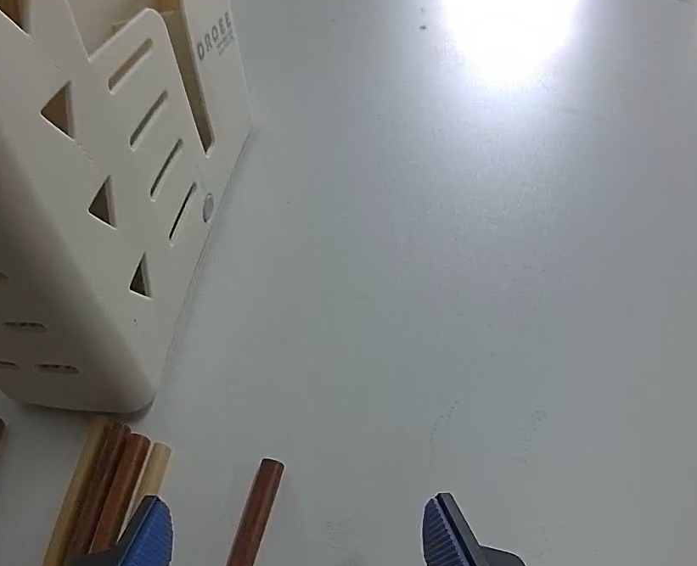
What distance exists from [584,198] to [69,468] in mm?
267

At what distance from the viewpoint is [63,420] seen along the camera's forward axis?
189mm

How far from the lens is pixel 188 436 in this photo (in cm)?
18.0

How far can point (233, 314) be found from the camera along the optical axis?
0.218 meters

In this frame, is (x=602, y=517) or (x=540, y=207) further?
(x=540, y=207)

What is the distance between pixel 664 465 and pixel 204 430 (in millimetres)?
168

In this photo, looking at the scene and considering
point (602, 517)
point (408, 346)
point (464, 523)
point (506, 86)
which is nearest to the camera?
point (464, 523)

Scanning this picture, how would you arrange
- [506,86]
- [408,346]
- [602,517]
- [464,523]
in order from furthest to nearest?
[506,86] → [408,346] → [602,517] → [464,523]

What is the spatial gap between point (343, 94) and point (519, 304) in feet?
0.677

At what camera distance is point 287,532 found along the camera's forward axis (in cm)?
15.2

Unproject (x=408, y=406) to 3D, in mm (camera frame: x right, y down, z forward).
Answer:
(21, 43, 179)

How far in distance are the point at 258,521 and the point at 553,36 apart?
437mm

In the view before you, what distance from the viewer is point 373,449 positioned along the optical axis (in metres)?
0.169

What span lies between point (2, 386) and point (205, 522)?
102 mm

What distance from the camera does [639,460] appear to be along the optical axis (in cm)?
15.3

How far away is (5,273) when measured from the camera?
0.414 feet

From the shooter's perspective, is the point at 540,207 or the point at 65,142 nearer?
the point at 65,142

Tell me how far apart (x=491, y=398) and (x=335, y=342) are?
63 mm

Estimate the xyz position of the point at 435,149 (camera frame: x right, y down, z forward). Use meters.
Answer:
(0.048, -0.075, 0.283)

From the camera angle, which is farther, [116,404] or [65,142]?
[116,404]

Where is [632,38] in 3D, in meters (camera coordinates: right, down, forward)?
(0.265, -0.242, 0.399)

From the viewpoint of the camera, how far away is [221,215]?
0.265m

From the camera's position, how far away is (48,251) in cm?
12.8
